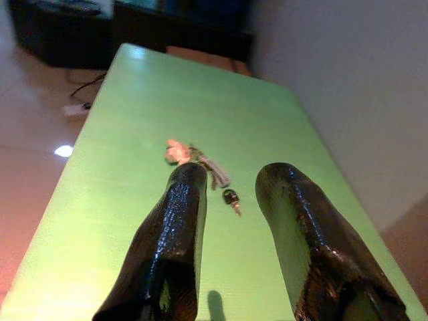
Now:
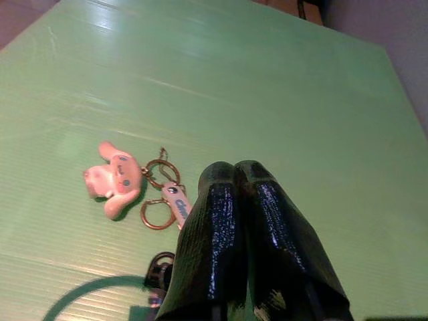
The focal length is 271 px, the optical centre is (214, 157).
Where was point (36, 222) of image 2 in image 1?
[151, 172]
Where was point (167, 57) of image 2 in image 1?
[176, 100]
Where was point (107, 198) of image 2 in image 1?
[177, 161]
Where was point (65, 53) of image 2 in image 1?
[125, 101]
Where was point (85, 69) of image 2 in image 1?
[139, 108]
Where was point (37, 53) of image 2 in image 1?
[112, 102]
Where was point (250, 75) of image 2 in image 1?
[220, 107]
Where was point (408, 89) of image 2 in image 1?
[304, 110]
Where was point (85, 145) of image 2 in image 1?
[156, 142]
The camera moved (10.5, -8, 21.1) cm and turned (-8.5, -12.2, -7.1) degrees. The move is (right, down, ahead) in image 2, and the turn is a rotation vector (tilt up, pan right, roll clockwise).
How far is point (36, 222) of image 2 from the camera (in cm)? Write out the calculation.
Match in image 1: (151, 172)
Lens distortion: small
Without the rotation = (151, 172) rotated by (8.5, 12.2, 7.1) degrees = (211, 128)
Disparity in x = 211 - 36 = 175 px
Pixels from centre = 211 - 214 = -3 px
Depth = (focal length × move right - pixels from centre × move ahead) / disparity = (271 × 10.5 - (-3) × 21.1) / 175 = (2845.5 - (-63.3)) / 175 = 2908.8 / 175 = 16.6 cm
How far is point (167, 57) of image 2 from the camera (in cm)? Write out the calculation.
Match in image 1: (176, 100)
Lens distortion: small
Without the rotation = (176, 100) rotated by (8.5, 12.2, 7.1) degrees = (244, 56)
Disparity in x = 244 - 167 = 77 px
Pixels from centre = 244 - 214 = 30 px
Depth = (focal length × move right - pixels from centre × move ahead) / disparity = (271 × 10.5 - 30 × 21.1) / 77 = (2845.5 - 633) / 77 = 2212.5 / 77 = 28.7 cm
